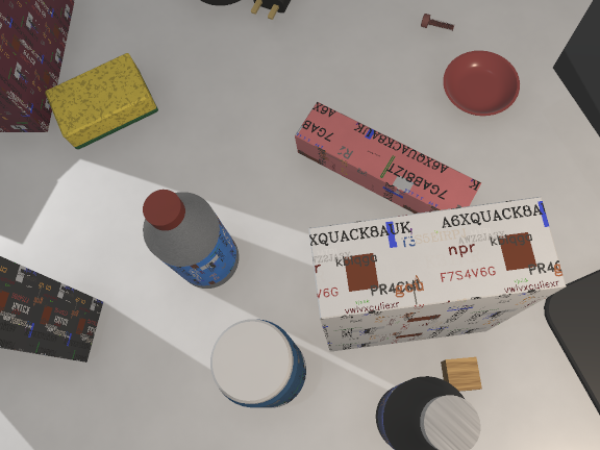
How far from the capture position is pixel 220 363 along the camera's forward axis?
1.393ft

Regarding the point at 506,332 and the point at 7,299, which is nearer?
the point at 7,299

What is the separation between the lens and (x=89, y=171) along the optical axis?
0.627 m

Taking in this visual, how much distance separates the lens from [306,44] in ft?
2.154

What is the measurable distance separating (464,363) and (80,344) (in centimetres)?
36.0

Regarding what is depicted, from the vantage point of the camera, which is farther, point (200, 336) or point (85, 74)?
point (85, 74)

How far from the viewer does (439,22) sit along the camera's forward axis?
25.15 inches

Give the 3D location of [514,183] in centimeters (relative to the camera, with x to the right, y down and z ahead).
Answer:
(22.4, -4.3, 58.3)

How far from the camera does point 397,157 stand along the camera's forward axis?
55.7 cm

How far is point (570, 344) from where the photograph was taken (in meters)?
0.520

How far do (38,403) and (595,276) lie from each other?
0.554 m

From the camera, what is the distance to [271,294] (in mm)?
567

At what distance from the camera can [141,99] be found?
0.612 metres

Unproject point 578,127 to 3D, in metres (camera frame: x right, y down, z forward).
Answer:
(0.299, -0.105, 0.597)

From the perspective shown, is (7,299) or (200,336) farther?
(200,336)

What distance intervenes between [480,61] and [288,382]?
16.27 inches

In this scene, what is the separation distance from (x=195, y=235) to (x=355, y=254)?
16.0cm

